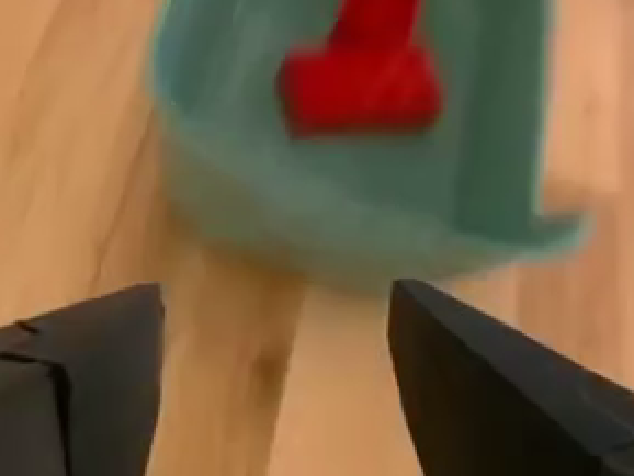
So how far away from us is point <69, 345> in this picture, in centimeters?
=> About 7.4 centimeters
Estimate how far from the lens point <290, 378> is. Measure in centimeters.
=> About 26.1 centimeters
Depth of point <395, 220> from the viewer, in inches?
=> About 8.2 inches
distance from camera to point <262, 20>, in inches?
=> About 12.4 inches
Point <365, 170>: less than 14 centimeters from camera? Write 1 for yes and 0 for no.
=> 0
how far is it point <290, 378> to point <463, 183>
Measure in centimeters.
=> About 11.3 centimeters
